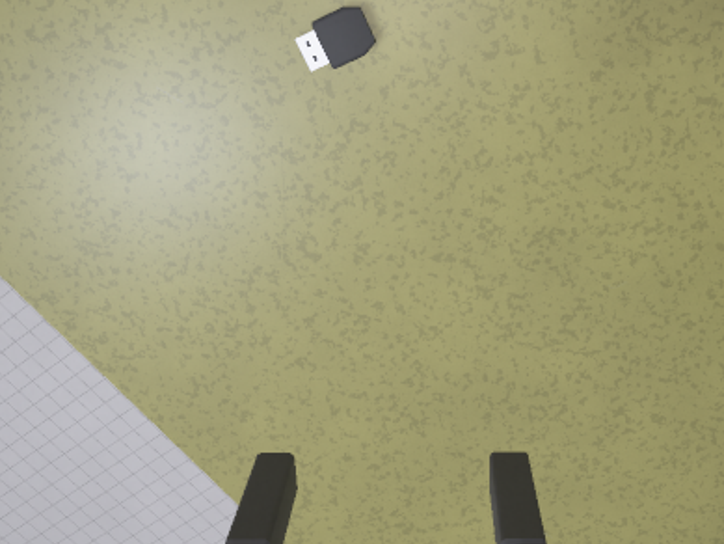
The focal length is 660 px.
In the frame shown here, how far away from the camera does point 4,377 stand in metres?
1.409

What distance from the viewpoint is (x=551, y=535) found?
1.208 ft

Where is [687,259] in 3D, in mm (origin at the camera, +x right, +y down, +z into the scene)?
(150, -6, 292)

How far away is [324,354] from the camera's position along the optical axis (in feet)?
1.086

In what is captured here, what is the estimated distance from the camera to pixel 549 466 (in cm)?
34.8

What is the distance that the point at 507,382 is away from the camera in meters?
0.329

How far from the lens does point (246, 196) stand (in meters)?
0.299

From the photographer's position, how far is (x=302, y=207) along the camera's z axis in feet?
0.980

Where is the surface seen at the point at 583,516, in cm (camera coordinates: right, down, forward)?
(12.1, 13.2, 36.1)

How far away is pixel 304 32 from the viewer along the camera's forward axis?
0.265m

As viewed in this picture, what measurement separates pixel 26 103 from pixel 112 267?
0.081 m
